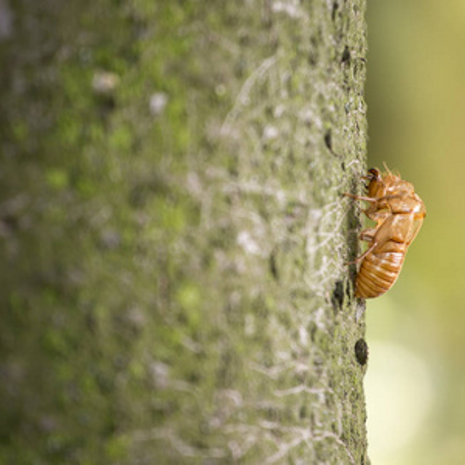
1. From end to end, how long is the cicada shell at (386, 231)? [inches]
approx. 1.1 inches
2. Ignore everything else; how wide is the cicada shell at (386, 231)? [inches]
approx. 0.5 inches
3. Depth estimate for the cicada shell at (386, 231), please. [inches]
approx. 8.7 inches
